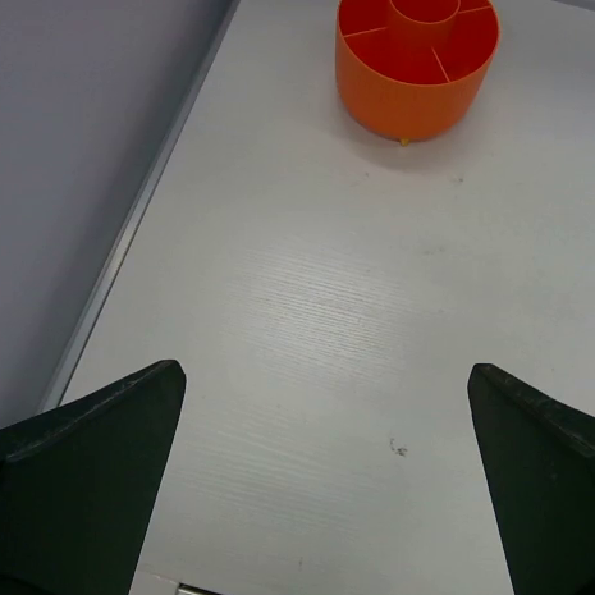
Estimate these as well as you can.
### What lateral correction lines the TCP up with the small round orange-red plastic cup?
right 6.5 centimeters

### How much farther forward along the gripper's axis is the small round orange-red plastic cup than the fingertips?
38.0 centimeters

